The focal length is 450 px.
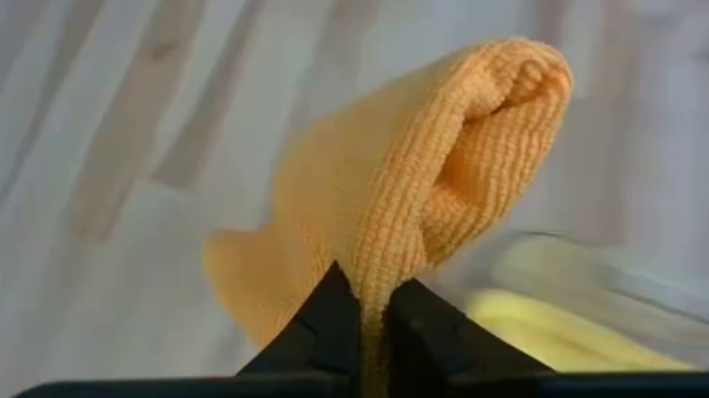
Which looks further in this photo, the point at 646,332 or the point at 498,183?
the point at 646,332

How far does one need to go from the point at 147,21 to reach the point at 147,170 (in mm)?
126

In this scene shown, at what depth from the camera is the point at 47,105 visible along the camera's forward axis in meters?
0.323

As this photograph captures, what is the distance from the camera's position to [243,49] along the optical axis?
0.334m

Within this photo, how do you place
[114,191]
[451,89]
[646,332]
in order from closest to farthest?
[451,89] → [646,332] → [114,191]

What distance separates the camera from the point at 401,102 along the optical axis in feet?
0.353

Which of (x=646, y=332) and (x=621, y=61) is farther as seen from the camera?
(x=621, y=61)

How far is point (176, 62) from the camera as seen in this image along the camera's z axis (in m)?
0.331

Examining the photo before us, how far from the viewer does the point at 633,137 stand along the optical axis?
1.001 feet

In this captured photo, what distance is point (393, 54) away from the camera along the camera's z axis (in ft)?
1.080

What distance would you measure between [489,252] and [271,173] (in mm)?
150

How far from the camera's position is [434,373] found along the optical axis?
64 millimetres

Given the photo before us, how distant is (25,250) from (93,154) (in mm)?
78

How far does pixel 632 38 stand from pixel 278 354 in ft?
1.192

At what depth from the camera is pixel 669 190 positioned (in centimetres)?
29.3

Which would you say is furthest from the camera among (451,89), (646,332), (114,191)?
(114,191)

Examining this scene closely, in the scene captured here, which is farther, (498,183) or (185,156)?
(185,156)

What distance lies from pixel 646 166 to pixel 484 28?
0.472 feet

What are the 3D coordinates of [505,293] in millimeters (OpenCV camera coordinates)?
(90, 57, 274)

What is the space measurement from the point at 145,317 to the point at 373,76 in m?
0.222

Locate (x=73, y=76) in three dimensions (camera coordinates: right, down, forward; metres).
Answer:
(-0.212, -0.092, 0.330)

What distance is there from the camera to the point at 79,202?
0.981 ft

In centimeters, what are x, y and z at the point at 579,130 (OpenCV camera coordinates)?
(14.9, -4.5, 30.7)
